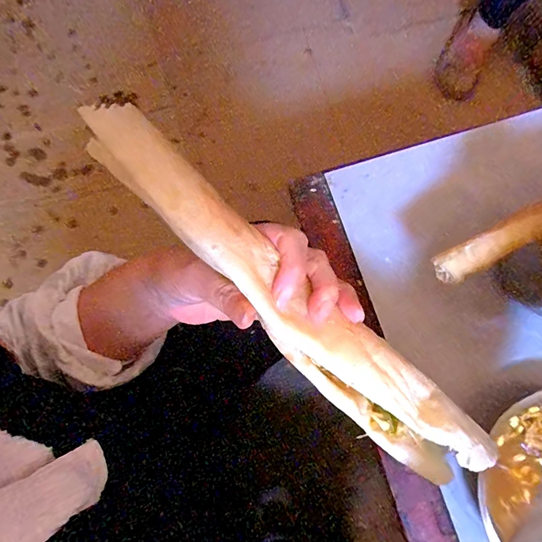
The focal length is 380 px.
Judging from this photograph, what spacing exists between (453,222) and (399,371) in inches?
10.60

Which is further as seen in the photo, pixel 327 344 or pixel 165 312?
pixel 165 312

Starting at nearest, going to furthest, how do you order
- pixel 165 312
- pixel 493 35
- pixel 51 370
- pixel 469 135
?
pixel 165 312
pixel 51 370
pixel 469 135
pixel 493 35

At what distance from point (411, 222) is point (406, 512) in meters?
0.313

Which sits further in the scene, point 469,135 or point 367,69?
point 367,69

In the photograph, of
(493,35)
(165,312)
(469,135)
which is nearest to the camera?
(165,312)

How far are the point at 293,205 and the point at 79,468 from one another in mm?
343

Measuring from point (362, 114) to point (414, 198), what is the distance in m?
1.098

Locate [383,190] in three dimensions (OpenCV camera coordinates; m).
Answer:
(0.134, -0.095, 0.452)

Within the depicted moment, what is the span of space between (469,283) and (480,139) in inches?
7.30

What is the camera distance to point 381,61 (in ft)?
4.347

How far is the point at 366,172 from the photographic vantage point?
45.5 centimetres

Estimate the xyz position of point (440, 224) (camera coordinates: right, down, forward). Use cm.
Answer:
(19.7, -5.4, 44.0)

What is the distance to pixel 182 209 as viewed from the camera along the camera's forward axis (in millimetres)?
189

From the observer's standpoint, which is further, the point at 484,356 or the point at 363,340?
the point at 484,356

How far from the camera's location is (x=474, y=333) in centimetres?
42.5

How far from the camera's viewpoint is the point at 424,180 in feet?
1.485

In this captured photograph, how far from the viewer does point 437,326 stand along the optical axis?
43.1 centimetres

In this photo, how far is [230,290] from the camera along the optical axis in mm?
216

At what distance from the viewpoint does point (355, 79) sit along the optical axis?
4.420 ft

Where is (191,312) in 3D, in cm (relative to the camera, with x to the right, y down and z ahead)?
(-5.9, 3.1, 28.6)

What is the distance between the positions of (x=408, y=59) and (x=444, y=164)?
1103 mm

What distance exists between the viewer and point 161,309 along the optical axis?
291 millimetres
